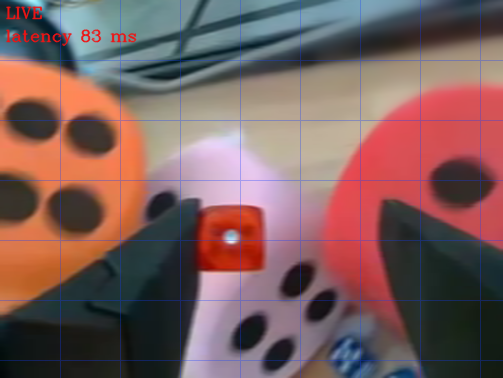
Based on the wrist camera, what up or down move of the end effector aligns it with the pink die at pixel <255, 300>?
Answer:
Down 2.2 inches.
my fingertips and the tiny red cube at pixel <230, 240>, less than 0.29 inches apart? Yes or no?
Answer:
No.
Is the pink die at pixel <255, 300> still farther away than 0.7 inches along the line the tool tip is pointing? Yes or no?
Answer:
Yes.
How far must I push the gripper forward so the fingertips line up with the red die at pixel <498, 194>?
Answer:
0.7 inches.
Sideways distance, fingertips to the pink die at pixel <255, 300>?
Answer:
Left 0.4 inches.
